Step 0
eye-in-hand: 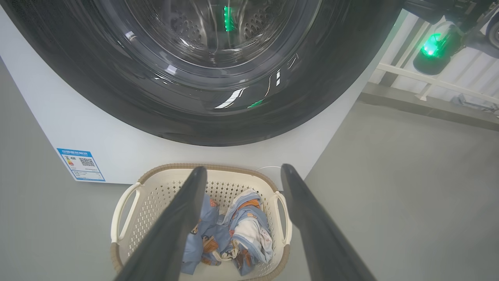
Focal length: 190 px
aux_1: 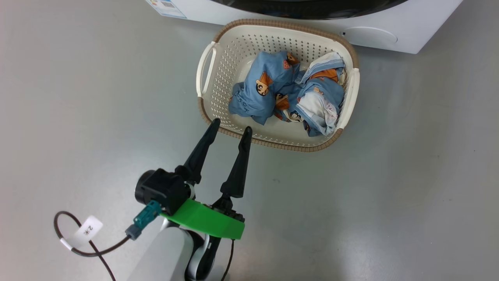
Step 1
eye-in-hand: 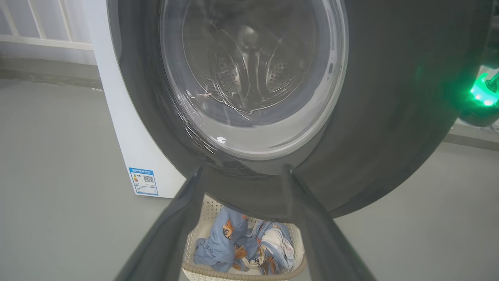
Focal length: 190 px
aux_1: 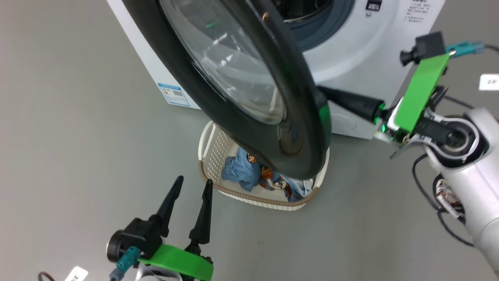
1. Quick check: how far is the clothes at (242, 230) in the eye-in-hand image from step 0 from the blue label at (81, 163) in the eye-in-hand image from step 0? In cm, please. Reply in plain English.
As the crow flies, the clothes at (242, 230) in the eye-in-hand image from step 0 to the blue label at (81, 163) in the eye-in-hand image from step 0 is 38.8 centimeters.
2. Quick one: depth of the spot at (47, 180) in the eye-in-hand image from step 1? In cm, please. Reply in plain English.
The spot at (47, 180) in the eye-in-hand image from step 1 has a depth from the camera of 60.3 centimeters.
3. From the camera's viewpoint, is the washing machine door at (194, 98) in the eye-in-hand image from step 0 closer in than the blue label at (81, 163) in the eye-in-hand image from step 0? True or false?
True
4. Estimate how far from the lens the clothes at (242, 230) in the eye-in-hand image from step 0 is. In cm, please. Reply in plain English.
The depth of the clothes at (242, 230) in the eye-in-hand image from step 0 is 37.2 centimeters.
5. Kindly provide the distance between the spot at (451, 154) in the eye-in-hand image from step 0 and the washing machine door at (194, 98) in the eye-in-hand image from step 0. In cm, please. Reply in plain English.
The spot at (451, 154) in the eye-in-hand image from step 0 and the washing machine door at (194, 98) in the eye-in-hand image from step 0 are 143.4 centimeters apart.
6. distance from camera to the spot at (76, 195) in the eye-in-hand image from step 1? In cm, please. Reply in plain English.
By my estimate, the spot at (76, 195) in the eye-in-hand image from step 1 is 58.0 centimeters from the camera.
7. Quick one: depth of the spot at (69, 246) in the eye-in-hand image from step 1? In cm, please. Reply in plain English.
Along the camera's viewing axis, the spot at (69, 246) in the eye-in-hand image from step 1 is 46.4 centimeters out.
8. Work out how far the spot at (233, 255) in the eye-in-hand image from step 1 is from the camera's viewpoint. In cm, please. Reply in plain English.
The range from the camera to the spot at (233, 255) in the eye-in-hand image from step 1 is 46.4 centimeters.
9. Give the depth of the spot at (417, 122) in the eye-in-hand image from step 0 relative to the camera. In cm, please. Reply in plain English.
The spot at (417, 122) in the eye-in-hand image from step 0 appears at a camera distance of 128.4 centimeters.
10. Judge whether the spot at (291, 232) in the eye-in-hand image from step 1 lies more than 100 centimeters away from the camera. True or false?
False
